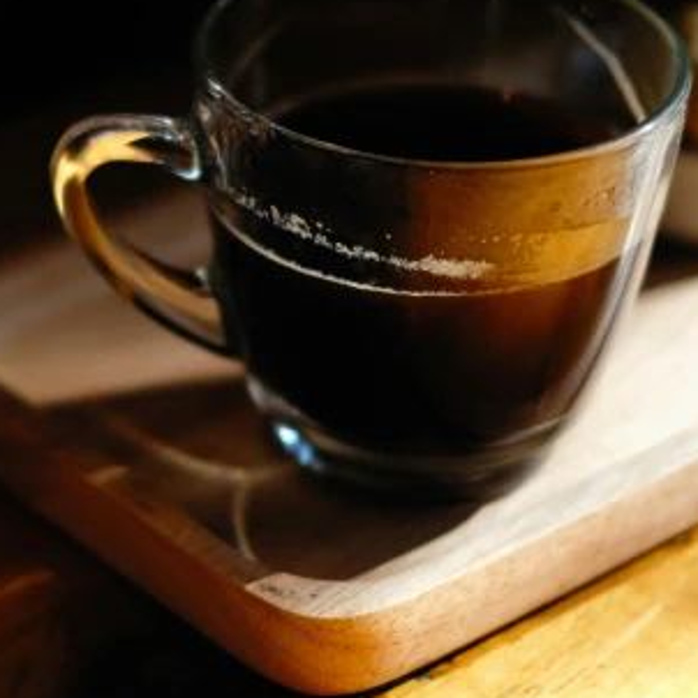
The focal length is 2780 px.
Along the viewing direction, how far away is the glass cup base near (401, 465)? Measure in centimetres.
Maybe 48.6 centimetres.
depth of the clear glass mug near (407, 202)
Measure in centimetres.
Roughly 45.5 centimetres from the viewpoint.
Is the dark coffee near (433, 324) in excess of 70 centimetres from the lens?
no
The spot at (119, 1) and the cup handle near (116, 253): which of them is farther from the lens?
It would be the spot at (119, 1).
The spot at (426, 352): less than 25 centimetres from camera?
no
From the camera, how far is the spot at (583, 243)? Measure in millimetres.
463 millimetres.
